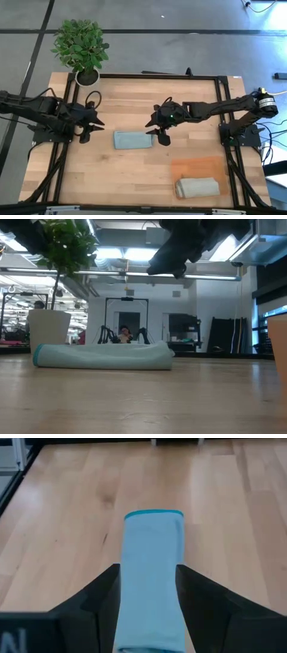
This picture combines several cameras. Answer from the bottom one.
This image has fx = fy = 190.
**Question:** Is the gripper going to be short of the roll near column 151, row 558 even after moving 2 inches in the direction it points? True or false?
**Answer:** true

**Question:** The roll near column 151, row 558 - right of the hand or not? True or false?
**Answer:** true

